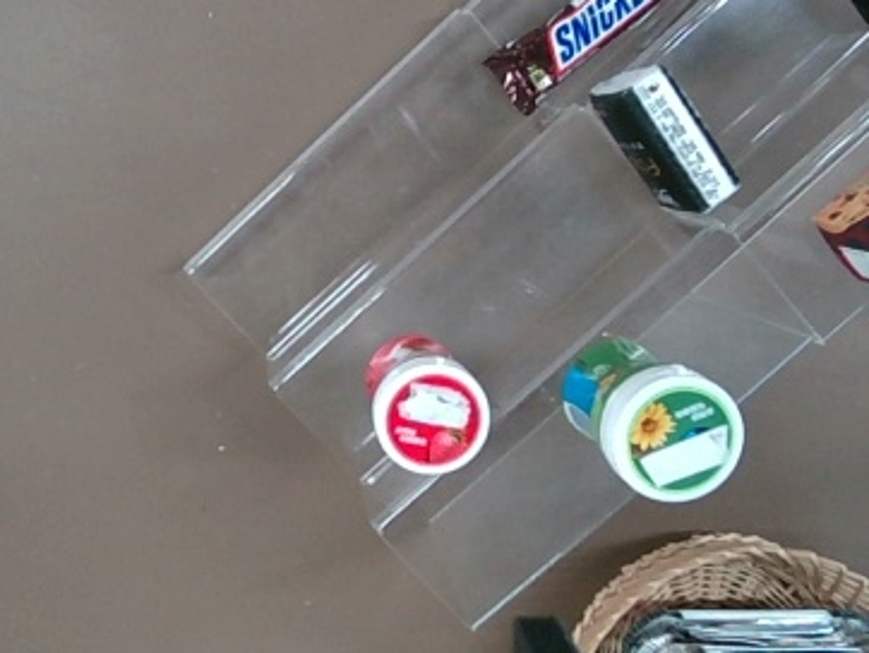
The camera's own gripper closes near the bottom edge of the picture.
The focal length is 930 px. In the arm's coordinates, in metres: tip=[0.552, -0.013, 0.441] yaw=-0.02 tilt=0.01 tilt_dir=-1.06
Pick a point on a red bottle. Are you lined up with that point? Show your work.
Red bottle: pixel (433, 406)
Where the gripper would land: (291, 295)
Error right in the picture ~ 0.069 m
Error up in the picture ~ -0.033 m
Picture right, in the arm's axes = (cos(yaw), sin(yaw)) = (cos(-0.02), sin(-0.02)) = (1.000, -0.020)
Picture up, in the arm's axes = (-sin(yaw), cos(yaw)) = (0.020, 1.000)
Move = error right * picture right + error up * picture up = 0.069 * (1.000, -0.020) + (-0.033) * (0.020, 1.000) = (0.068, -0.034) m
New position = tip + move = (0.552, -0.013) + (0.068, -0.034) = (0.620, -0.047) m
Distance to move = sqrt(0.068**2 + (-0.034)**2) = 0.076 m
Lined up (within 0.02 m)? 0.076 >= 0.02, so no
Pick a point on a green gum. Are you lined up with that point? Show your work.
Green gum: pixel (651, 426)
Where the gripper would land: (291, 295)
Error right in the picture ~ 0.149 m
Error up in the picture ~ -0.027 m
Picture right, in the arm's axes = (cos(yaw), sin(yaw)) = (cos(-0.02), sin(-0.02)) = (1.000, -0.020)
Picture up, in the arm's axes = (-sin(yaw), cos(yaw)) = (0.020, 1.000)
Move = error right * picture right + error up * picture up = 0.149 * (1.000, -0.020) + (-0.027) * (0.020, 1.000) = (0.148, -0.030) m
New position = tip + move = (0.552, -0.013) + (0.148, -0.030) = (0.700, -0.043) m
Distance to move = sqrt(0.148**2 + (-0.030)**2) = 0.151 m
Lined up (within 0.02 m)? 0.151 >= 0.02, so no
